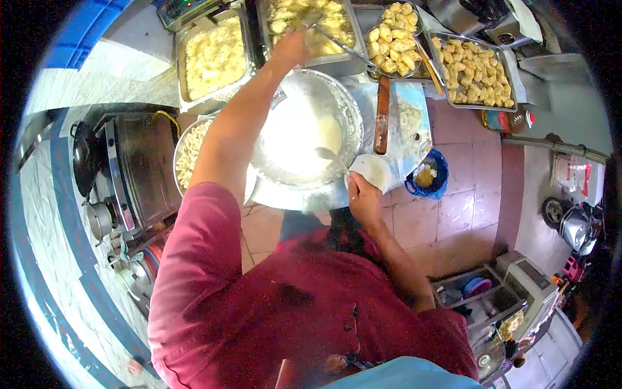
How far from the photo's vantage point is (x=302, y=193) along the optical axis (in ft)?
2.403

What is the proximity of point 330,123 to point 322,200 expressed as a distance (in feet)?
0.918

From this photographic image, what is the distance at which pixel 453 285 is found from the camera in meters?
1.289

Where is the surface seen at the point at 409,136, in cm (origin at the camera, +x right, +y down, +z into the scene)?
(34.5, -25.0, 64.2)

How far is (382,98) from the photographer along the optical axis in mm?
484

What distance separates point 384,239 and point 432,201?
1243 millimetres

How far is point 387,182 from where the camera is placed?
2.276ft

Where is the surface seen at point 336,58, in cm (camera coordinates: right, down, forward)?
(5.6, -39.6, 43.0)

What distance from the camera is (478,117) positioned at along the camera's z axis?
3.436 feet

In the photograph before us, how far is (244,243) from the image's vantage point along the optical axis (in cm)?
152.9

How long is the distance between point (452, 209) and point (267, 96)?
1.657 m

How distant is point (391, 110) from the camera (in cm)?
62.0

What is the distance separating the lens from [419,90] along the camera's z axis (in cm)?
58.1

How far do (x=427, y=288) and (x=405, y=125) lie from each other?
1331 millimetres

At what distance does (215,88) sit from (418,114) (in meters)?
0.702

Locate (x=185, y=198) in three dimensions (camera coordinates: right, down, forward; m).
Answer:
(-0.152, -0.008, 0.198)

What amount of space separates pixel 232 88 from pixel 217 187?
0.406 meters

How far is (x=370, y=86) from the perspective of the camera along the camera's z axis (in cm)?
58.8
